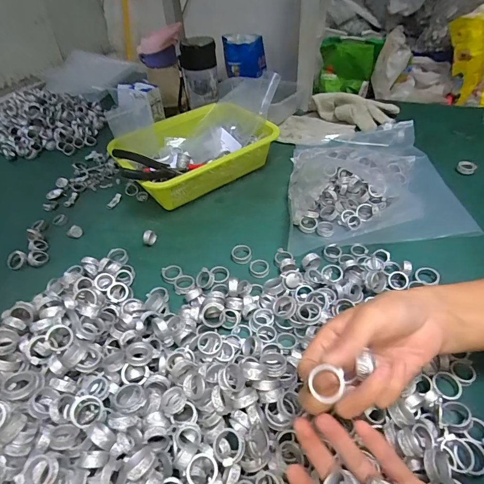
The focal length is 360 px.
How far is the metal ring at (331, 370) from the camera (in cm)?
22.8
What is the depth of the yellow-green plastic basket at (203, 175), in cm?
65.8
